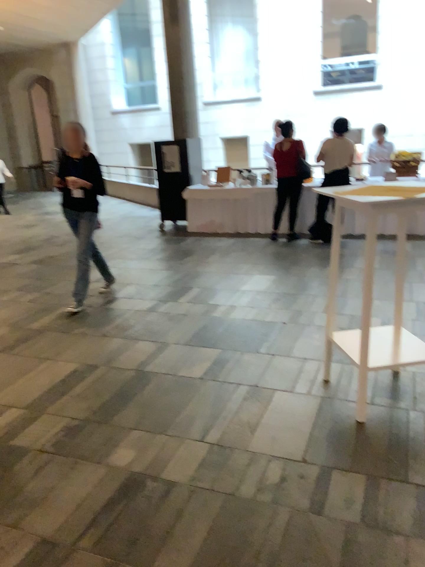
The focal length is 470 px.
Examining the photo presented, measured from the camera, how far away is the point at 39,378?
10.5 ft

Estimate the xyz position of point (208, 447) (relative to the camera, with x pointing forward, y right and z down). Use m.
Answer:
(2.38, -0.03, 0.84)

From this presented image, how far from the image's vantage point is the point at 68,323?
4.14m

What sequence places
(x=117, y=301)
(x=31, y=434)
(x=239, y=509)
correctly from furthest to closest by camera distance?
(x=117, y=301) → (x=31, y=434) → (x=239, y=509)

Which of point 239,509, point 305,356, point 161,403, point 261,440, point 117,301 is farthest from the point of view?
point 117,301

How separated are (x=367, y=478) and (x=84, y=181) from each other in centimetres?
342

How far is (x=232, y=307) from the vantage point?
4.27m

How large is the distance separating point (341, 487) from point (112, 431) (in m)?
1.21

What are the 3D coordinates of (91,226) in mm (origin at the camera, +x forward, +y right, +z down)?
(4641, -1208, -550)

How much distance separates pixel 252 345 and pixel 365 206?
156 cm

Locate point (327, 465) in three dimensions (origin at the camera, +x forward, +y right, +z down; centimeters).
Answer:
(220, 53, 85)

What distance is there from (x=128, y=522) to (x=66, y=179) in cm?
327

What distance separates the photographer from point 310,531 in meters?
1.84

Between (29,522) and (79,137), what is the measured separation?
3376 mm

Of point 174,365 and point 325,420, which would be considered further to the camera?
point 174,365

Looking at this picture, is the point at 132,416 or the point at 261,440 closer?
the point at 261,440

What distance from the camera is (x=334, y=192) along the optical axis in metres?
2.51

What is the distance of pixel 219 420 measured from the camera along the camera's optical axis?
260cm

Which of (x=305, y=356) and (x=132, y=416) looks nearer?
(x=132, y=416)

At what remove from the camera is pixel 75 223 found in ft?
15.0

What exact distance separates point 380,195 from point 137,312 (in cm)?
261

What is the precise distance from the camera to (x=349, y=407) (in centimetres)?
264

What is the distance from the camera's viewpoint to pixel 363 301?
2.40 m
